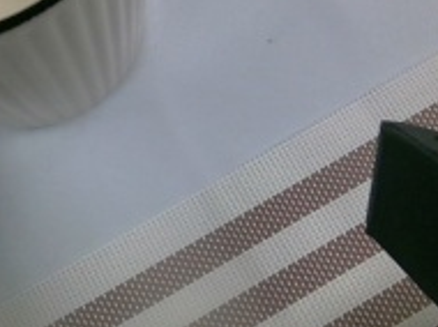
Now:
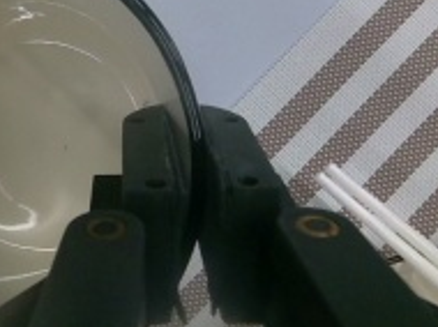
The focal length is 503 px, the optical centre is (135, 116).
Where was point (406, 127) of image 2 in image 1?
out of view
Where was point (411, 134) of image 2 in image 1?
out of view
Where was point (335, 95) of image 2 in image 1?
out of view
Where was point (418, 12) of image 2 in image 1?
out of view
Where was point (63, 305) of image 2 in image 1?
on the gripper
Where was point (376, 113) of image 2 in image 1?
out of view
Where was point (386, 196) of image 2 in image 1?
out of view
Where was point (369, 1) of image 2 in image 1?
out of view
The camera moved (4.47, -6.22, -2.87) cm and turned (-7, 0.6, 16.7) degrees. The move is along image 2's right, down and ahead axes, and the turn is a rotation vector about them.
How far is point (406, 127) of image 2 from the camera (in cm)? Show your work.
Match in image 1: out of view, so can't triangulate
Depth ≈ 20.6 cm
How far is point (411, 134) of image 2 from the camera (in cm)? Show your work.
Match in image 1: out of view, so can't triangulate
Depth ≈ 20.6 cm
